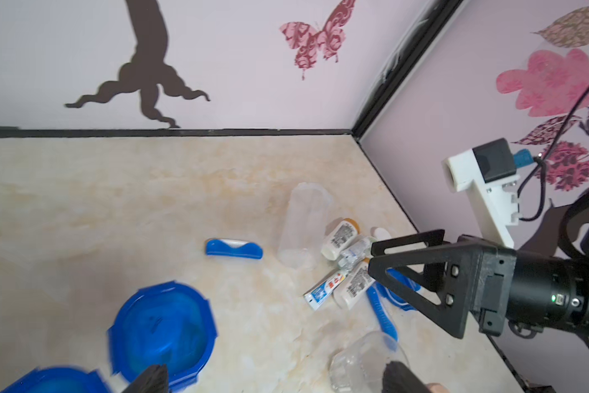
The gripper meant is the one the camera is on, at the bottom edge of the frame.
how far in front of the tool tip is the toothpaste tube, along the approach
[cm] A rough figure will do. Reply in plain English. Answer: The along-axis distance from the fingertips to the toothpaste tube works out to 33 centimetres.
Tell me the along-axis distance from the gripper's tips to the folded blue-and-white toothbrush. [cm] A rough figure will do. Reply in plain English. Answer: To be level with the folded blue-and-white toothbrush, the gripper must still advance 34 centimetres.
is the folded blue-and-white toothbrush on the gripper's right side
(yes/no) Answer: no
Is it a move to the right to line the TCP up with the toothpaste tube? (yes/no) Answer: yes
